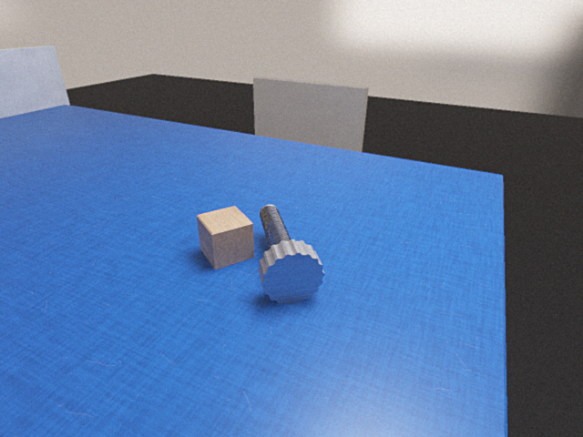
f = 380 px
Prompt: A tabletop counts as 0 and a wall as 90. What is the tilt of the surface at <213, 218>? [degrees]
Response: 0

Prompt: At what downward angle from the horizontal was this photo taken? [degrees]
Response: 29

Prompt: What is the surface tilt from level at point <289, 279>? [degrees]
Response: 90

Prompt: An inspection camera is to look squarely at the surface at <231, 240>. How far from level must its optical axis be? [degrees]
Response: 0

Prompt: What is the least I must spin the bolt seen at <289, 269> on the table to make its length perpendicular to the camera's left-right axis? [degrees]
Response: 13

